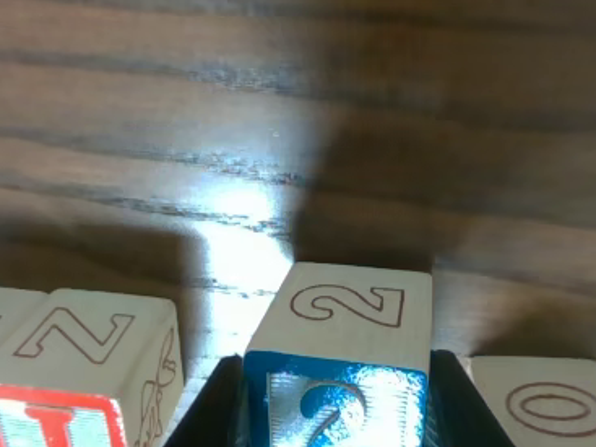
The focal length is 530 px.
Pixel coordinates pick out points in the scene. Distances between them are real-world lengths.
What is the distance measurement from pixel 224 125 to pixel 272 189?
0.051ft

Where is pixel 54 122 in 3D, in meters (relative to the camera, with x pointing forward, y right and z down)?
(0.107, -0.049, -0.020)

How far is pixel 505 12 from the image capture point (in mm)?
85

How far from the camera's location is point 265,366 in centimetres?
8.3

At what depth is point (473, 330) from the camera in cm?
11.7

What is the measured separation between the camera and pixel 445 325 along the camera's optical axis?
117 mm

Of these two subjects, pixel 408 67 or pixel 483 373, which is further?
pixel 483 373

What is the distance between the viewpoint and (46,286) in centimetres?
12.7

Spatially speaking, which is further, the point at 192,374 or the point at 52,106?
the point at 192,374

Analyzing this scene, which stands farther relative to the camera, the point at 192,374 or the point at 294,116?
the point at 192,374

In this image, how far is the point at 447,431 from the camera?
0.232 ft

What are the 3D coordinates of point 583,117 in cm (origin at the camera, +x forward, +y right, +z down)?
(9.1, 5.2, -1.9)

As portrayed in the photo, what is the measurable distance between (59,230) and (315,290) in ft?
0.198

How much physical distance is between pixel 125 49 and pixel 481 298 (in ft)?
0.287

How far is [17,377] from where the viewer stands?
10.2 centimetres

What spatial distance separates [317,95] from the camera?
0.097 metres

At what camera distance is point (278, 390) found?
0.084 meters

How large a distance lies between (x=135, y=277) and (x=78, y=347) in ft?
0.065

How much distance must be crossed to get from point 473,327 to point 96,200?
0.086 meters

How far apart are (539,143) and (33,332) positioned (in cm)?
10.8

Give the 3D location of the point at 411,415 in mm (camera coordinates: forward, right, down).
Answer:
(82, 18, 30)
